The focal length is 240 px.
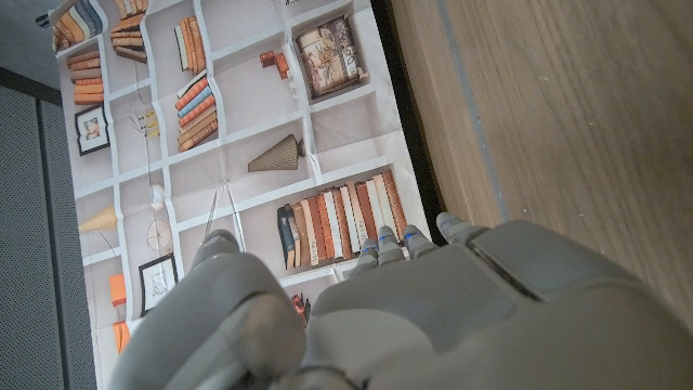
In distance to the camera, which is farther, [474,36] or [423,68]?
[423,68]

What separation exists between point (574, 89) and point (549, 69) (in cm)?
2.2

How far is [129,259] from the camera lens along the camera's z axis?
56.2cm

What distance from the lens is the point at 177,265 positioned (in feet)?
1.772

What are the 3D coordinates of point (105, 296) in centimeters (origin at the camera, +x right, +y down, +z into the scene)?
(-56.7, 19.2, 56.3)

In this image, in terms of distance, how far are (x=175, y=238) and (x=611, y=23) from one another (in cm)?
68.8

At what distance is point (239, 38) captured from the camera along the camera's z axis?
0.558 metres

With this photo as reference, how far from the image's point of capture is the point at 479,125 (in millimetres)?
256

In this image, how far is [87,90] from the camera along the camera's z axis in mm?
626

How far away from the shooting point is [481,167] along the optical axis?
0.905ft

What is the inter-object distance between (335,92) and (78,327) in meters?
1.381

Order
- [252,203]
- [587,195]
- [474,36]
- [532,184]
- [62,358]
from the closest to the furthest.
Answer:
[587,195]
[532,184]
[474,36]
[252,203]
[62,358]

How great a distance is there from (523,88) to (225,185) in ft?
1.770

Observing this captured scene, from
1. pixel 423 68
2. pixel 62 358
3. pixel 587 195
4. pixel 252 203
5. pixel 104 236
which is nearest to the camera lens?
pixel 587 195

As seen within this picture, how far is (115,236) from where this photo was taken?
1.884 ft

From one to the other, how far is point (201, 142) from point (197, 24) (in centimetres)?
26.6

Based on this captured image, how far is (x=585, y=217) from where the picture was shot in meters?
0.149

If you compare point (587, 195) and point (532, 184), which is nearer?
point (587, 195)

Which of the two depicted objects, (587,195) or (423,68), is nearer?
(587,195)

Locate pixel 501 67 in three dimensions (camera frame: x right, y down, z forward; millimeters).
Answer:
(125, -104, 195)

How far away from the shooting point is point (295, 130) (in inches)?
20.59

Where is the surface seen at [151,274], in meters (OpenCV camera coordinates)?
(-0.450, 0.142, 0.549)

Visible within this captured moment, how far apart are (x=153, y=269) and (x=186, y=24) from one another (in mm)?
542
